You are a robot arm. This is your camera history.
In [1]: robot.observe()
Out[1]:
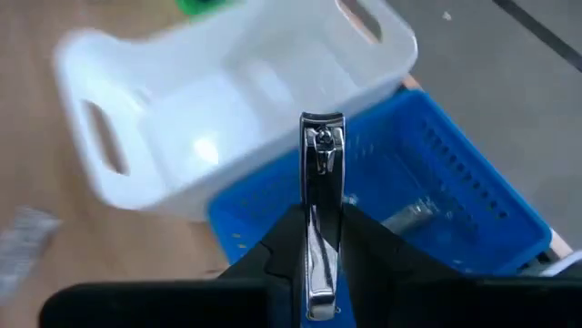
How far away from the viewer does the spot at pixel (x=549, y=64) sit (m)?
1.267 m

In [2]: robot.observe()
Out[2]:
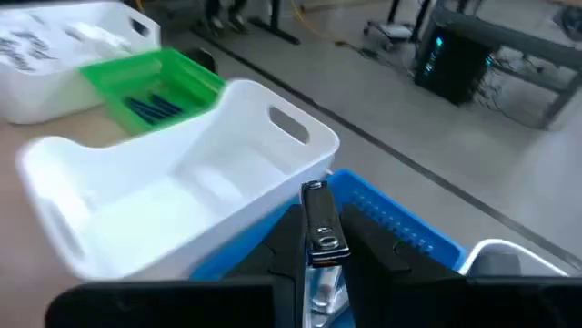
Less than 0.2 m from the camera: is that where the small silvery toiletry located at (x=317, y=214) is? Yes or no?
Yes

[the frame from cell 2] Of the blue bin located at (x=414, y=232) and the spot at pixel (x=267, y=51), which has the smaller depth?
The blue bin located at (x=414, y=232)

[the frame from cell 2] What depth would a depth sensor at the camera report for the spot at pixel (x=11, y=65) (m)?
0.289 m

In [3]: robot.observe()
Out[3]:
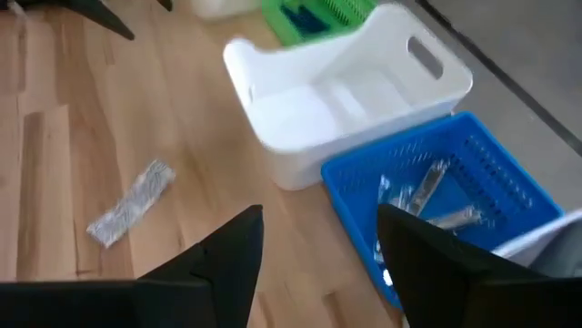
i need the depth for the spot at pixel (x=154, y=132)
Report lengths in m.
0.315 m

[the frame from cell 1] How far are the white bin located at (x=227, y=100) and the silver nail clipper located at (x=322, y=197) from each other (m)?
0.192 m

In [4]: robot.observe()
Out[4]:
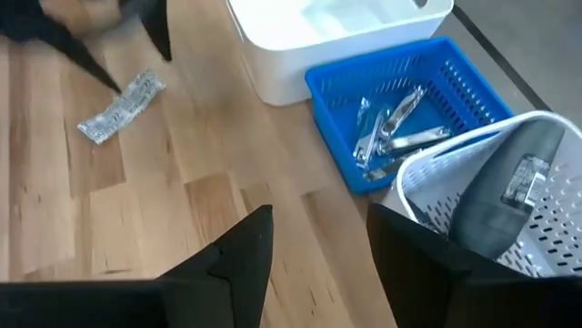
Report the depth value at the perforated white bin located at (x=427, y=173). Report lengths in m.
0.219 m

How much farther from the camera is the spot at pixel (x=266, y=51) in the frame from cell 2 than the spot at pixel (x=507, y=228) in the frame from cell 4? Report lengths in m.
2.548 m

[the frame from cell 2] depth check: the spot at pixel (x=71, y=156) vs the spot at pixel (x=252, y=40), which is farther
The spot at pixel (x=252, y=40)

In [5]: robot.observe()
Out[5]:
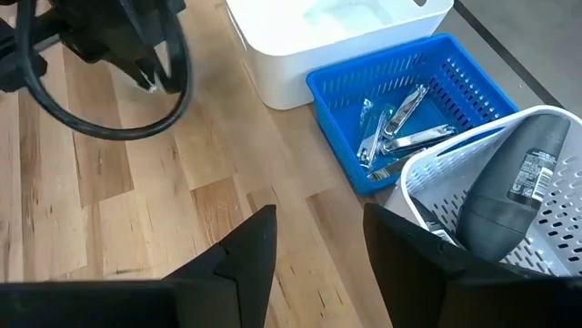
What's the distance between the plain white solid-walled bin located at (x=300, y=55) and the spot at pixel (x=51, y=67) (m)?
0.276 m

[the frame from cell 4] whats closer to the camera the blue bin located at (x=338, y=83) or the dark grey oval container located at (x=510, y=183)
The dark grey oval container

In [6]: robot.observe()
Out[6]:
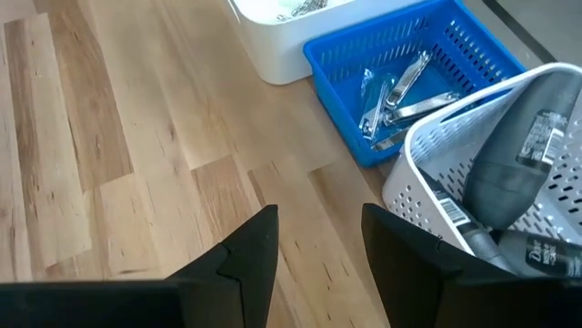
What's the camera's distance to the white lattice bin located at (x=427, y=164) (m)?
0.247 m

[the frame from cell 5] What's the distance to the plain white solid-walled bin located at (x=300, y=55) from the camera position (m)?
0.232 m

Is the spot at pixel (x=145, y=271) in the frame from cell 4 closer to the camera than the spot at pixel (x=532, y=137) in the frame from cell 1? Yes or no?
Yes

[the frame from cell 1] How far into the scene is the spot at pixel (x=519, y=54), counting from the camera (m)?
1.297 m

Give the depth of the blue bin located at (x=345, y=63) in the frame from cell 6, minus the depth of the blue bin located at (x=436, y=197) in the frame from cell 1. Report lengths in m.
0.064 m

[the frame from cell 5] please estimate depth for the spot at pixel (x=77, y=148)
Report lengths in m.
0.270 m

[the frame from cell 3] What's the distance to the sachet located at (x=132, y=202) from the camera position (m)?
0.271 m

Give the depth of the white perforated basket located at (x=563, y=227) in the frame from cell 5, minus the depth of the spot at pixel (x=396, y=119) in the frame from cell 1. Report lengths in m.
0.038 m

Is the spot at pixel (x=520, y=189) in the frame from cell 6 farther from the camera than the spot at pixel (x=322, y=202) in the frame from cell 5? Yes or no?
No

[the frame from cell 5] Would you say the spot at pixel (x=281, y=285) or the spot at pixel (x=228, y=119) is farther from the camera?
The spot at pixel (x=228, y=119)

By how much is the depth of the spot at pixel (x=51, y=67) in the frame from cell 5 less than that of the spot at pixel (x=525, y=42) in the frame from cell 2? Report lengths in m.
1.684 m

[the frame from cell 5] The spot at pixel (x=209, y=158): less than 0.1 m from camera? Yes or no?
No

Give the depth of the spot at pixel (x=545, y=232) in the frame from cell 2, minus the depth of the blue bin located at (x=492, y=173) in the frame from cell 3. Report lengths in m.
1.222 m

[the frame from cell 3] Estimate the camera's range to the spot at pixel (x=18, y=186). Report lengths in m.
0.277 m

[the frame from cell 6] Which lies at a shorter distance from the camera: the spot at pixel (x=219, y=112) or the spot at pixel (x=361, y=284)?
The spot at pixel (x=361, y=284)

